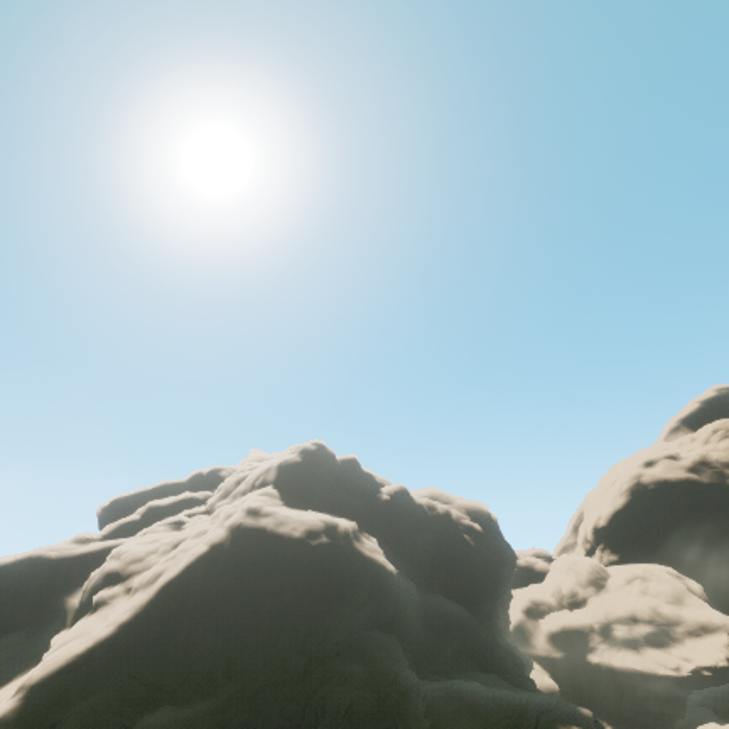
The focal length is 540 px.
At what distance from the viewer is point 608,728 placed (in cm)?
6164

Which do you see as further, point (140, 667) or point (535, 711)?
point (535, 711)

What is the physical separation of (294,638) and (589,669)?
55.8m

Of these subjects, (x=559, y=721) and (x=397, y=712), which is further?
(x=559, y=721)

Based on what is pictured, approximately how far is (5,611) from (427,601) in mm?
34202

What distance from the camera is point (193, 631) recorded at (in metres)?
35.7

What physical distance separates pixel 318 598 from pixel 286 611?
7.78 feet

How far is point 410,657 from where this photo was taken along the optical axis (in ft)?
140

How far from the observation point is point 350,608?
38418 mm

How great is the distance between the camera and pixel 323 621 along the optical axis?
119 feet

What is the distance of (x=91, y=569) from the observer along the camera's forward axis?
47.0 meters

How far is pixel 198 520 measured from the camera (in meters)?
51.2

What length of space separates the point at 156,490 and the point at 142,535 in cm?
1786

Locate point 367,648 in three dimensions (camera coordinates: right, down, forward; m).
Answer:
(0.28, 20.49, 36.57)

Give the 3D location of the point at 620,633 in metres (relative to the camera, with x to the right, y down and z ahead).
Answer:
(35.61, 38.51, 68.44)

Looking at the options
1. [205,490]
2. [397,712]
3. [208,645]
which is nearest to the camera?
[397,712]

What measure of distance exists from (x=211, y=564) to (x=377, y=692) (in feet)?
46.8

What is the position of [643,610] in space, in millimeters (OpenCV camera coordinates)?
(39187, 35466, 68796)

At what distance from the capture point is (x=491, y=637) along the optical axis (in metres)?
50.5

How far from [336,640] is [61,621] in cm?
1994

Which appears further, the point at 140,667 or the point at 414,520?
the point at 414,520

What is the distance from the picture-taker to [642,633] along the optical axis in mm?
66356

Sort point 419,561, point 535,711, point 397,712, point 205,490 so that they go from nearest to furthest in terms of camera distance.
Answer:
1. point 397,712
2. point 535,711
3. point 419,561
4. point 205,490
